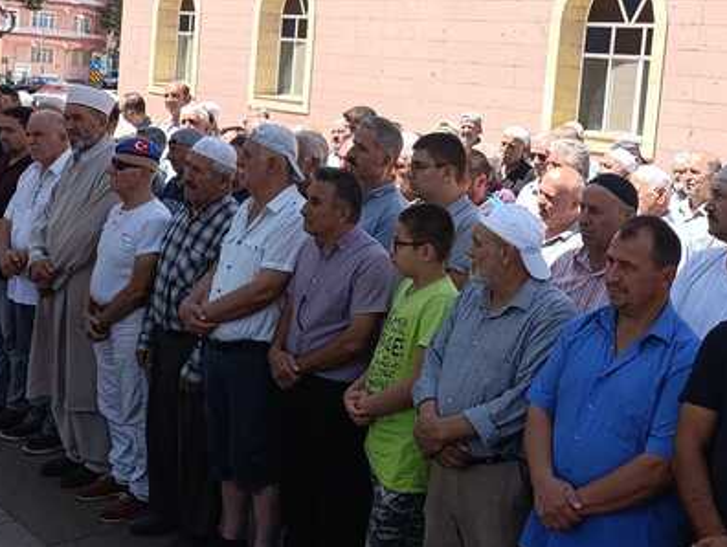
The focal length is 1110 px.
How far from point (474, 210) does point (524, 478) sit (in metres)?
1.70

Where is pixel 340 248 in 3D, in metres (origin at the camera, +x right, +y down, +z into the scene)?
(-0.09, -0.10, 4.42)

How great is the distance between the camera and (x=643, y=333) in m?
3.22

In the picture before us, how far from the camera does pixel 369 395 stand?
13.0 feet

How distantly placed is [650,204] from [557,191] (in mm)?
785

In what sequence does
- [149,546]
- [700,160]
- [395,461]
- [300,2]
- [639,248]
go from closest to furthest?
[639,248], [395,461], [149,546], [700,160], [300,2]

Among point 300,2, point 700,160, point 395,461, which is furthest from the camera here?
point 300,2

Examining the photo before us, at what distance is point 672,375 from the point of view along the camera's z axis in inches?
125

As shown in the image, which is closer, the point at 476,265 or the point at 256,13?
the point at 476,265

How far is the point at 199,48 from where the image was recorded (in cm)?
2242

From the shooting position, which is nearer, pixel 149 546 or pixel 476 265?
pixel 476 265

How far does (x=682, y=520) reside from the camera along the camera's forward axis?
3099 mm

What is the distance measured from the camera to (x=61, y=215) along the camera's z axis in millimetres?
5883

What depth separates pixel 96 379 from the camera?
5734 mm

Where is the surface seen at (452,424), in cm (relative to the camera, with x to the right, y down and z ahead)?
(29, 47, 355)

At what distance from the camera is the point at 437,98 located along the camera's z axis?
1673cm

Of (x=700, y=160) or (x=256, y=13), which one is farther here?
(x=256, y=13)

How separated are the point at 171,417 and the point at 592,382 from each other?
99.8 inches

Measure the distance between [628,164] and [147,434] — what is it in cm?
361

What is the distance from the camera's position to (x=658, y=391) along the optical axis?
3166 mm

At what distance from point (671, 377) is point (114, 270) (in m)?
3.17

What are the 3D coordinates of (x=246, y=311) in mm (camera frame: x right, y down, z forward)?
(-473, 148, 4638)

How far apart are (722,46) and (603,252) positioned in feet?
31.1
